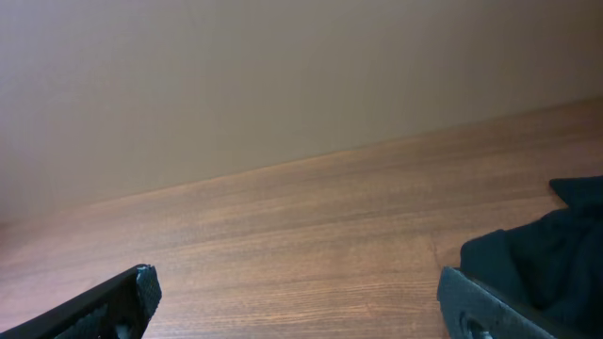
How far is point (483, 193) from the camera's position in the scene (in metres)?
0.386

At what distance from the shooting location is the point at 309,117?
588 millimetres

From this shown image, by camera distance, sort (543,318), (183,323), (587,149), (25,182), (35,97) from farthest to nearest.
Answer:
(25,182), (35,97), (587,149), (183,323), (543,318)

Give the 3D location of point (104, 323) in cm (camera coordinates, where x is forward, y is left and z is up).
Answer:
(7.0, 4.5, -3.6)

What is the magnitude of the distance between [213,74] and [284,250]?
35.4 centimetres

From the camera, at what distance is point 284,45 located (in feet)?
1.732

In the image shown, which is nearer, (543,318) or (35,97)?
(543,318)

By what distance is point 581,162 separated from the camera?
1.270 ft

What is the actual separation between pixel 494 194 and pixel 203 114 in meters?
0.508

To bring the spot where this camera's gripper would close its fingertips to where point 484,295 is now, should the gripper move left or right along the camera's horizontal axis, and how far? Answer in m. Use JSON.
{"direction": "right", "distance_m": 0.045}

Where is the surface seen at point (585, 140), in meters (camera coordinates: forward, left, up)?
(0.425, -0.403, 0.039)

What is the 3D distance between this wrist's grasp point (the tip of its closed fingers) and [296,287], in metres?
0.259

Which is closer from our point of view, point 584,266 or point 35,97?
point 584,266

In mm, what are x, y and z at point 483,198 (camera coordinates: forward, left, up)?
(379, -231, -37)

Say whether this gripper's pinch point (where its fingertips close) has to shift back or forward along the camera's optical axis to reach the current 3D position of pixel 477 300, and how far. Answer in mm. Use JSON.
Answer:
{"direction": "back", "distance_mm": 19}

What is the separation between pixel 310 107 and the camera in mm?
578

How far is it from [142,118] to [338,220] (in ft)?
1.502

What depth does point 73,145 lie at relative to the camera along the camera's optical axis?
0.669 meters

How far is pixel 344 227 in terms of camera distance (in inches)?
15.95

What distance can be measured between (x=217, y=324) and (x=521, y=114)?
1.947ft

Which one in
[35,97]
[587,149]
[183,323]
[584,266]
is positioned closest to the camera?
[584,266]

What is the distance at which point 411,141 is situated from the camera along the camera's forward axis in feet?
1.862

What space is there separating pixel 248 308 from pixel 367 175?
0.921ft

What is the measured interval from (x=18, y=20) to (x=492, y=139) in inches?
33.54

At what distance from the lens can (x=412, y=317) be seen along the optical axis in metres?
0.268

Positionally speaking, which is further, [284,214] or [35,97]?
[35,97]

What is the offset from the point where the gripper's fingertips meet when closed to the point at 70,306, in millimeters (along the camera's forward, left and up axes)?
(-31, 48, 6)
